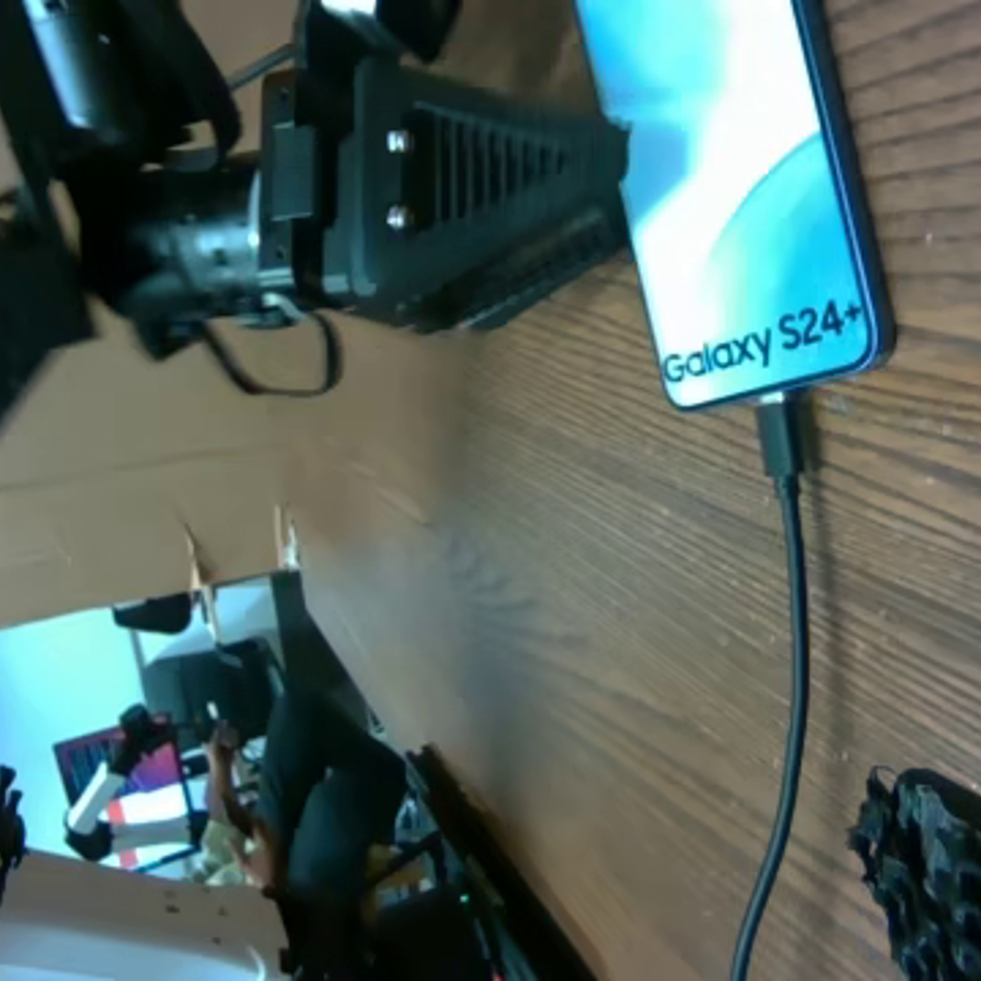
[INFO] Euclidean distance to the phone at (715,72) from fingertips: 214 mm
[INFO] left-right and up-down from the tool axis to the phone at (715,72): 68 mm to the right and 74 mm up
